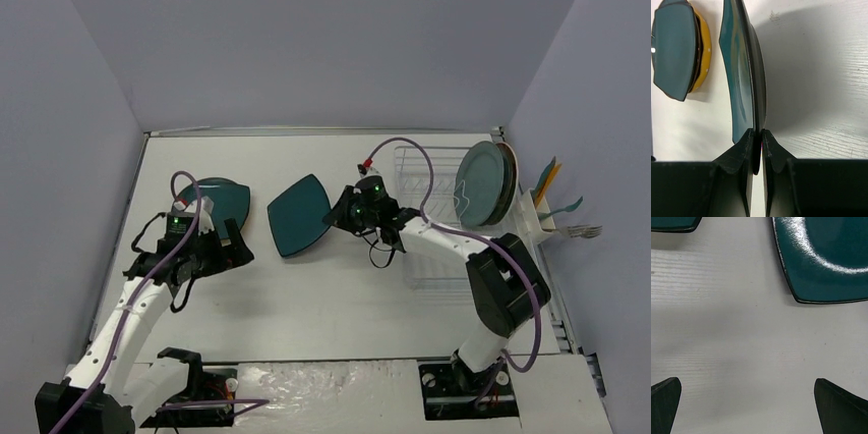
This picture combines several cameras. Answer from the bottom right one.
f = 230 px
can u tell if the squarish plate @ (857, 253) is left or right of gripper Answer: The squarish plate @ (857, 253)? right.
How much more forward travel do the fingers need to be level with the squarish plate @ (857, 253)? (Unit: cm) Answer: Estimated 17.4cm.
